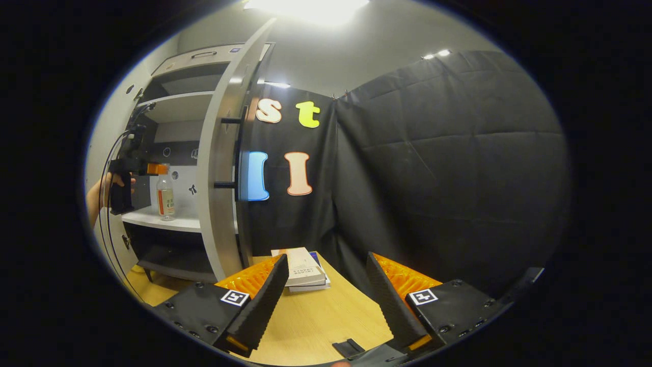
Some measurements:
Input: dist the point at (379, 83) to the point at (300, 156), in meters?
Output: They're about 0.824 m apart.
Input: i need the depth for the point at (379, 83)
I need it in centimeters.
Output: It's 86.5 cm away.
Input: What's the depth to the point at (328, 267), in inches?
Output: 31.6 in from the camera.
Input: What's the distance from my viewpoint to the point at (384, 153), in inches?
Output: Close to 34.4 in.
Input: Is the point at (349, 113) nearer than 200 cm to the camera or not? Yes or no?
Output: yes
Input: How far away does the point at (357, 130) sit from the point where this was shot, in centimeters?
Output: 105.9 cm.
